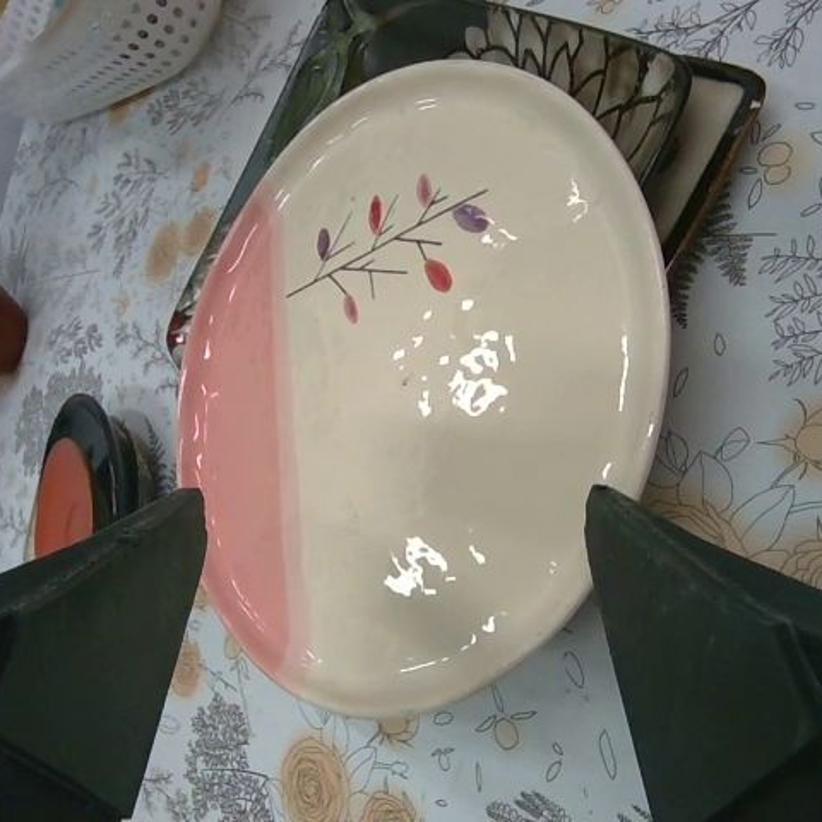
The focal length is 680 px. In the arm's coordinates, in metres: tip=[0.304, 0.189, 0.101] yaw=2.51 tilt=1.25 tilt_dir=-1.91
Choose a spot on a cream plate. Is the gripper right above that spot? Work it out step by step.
Cream plate: pixel (425, 355)
Where the gripper would land: (499, 522)
Gap right in the image ≈ -0.023 m
Gap up in the image ≈ 0.053 m
Image right, in the arm's axes = (cos(yaw), sin(yaw)) = (cos(2.51), sin(2.51)) = (-0.807, 0.590)
Image up, in the arm's axes = (-sin(yaw), cos(yaw)) = (-0.590, -0.807)
Move = gap right × image right + gap up × image up = -0.023 × (-0.807, 0.590) + 0.053 × (-0.590, -0.807) = (-0.013, -0.056) m
New position = tip + move = (0.304, 0.189) + (-0.013, -0.056) = (0.291, 0.133) m
Length of the move = √((-0.013)² + (-0.056)²) = 0.057 m
Lined up (within 0.02 m)? 0.057 ≥ 0.02, so no
